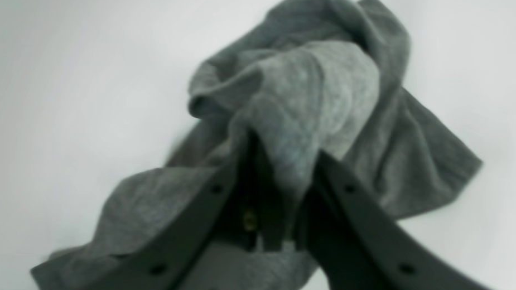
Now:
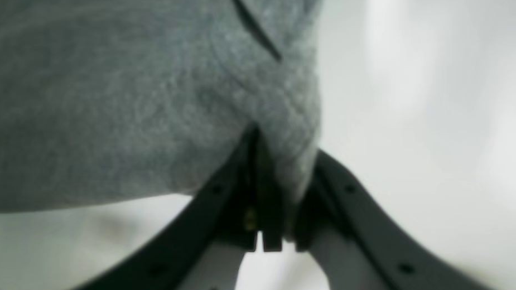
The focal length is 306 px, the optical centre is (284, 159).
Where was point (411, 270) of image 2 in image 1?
on the gripper
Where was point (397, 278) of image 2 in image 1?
on the gripper
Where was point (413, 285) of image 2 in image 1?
on the gripper
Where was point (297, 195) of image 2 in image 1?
moved
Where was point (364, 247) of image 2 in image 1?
on the gripper
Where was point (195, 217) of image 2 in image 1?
on the gripper
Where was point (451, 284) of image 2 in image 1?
on the gripper
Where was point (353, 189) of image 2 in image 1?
on the gripper
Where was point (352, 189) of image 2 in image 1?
on the gripper
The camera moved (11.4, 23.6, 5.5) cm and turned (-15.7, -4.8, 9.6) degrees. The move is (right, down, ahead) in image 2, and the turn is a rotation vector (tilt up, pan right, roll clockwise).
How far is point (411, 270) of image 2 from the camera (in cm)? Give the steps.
In image 1: it moves with the camera, so can't triangulate
Depth by eye ≈ 5.8 cm
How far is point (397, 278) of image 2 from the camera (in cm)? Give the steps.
In image 1: it moves with the camera, so can't triangulate
Depth by eye ≈ 5.5 cm
